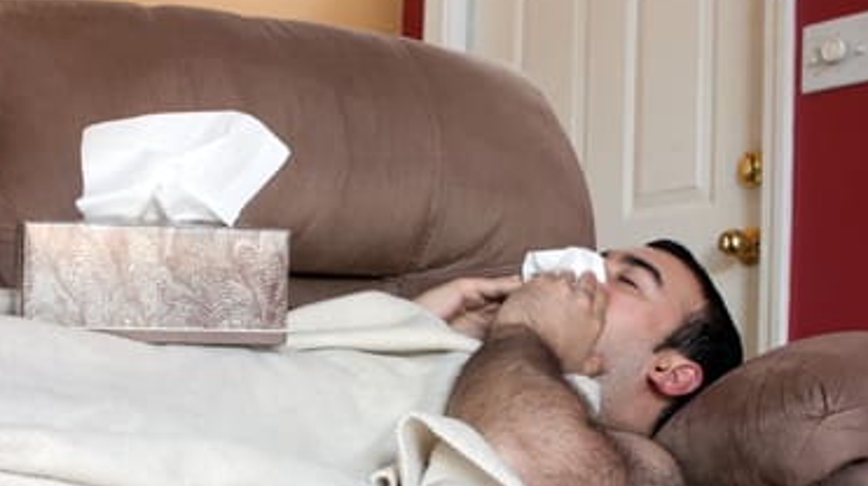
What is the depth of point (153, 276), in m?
1.258
